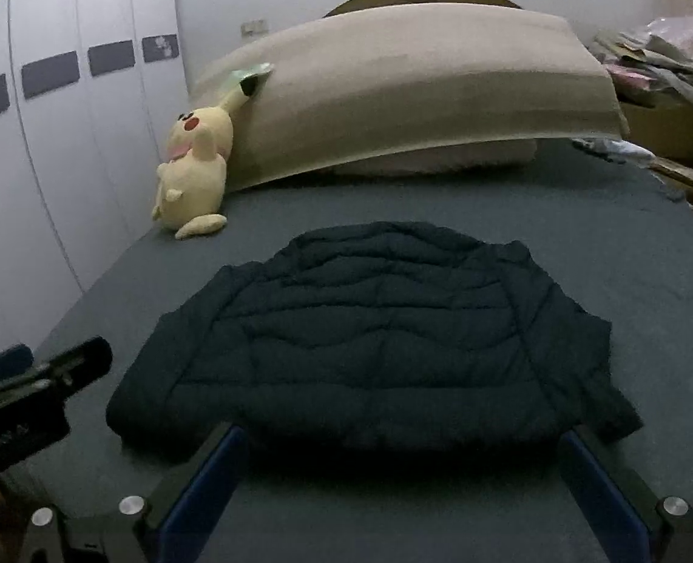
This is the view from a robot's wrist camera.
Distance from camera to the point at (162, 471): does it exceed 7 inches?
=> yep
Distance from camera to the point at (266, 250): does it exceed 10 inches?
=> yep
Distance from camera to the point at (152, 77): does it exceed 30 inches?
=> yep
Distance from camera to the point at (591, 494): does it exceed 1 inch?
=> yep
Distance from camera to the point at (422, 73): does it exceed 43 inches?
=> nope
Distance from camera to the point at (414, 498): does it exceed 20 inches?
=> nope
